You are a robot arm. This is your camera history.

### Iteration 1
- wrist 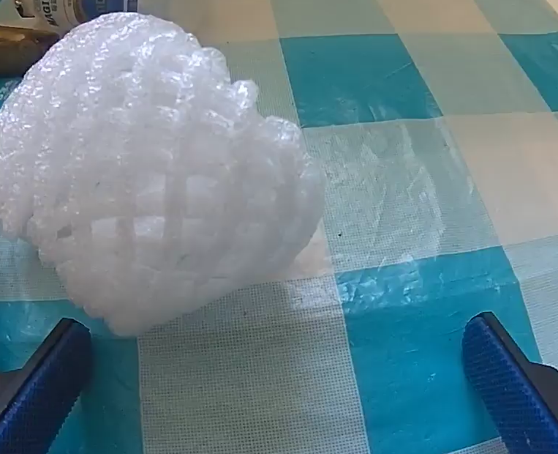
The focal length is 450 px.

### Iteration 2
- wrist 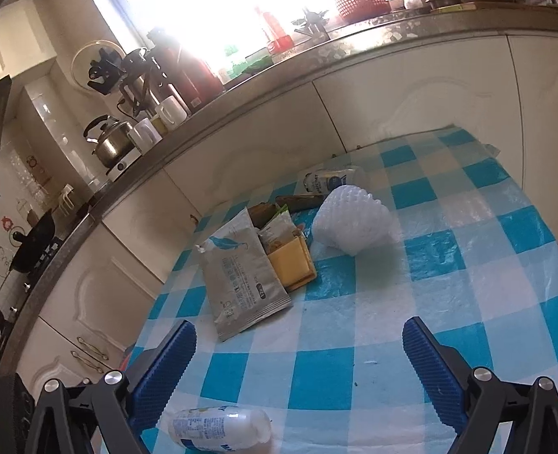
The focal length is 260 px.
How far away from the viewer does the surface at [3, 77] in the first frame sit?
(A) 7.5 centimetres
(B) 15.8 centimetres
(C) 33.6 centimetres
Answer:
B
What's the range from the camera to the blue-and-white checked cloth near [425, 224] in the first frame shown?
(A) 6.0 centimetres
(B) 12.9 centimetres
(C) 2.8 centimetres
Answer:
B
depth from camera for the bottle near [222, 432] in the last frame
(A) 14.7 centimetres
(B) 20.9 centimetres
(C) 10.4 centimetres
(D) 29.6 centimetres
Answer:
A
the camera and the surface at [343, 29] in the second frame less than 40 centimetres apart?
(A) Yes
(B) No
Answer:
B
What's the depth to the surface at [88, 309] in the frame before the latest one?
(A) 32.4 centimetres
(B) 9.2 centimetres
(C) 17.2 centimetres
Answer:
B
